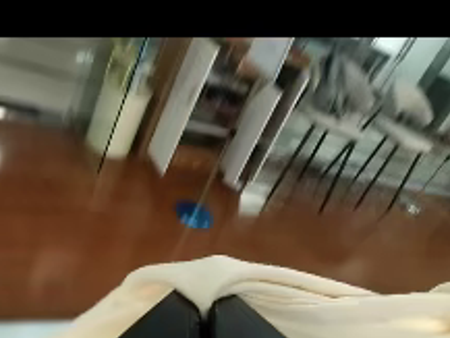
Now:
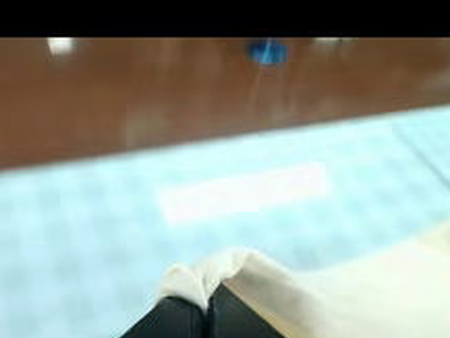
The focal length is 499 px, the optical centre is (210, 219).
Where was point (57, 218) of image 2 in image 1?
out of view
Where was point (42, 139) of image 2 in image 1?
out of view
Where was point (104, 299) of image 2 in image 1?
out of view
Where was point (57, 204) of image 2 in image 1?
out of view
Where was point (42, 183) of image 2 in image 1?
out of view
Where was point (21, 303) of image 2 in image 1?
out of view
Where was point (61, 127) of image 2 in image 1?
out of view
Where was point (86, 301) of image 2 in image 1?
out of view
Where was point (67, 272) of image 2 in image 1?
out of view
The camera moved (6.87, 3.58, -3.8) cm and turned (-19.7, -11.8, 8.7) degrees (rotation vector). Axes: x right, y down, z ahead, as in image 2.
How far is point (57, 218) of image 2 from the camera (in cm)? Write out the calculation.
Match in image 1: out of view, so can't triangulate
Depth ≈ 80.5 cm
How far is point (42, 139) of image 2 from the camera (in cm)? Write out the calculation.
Match in image 1: out of view, so can't triangulate
Depth ≈ 98.3 cm
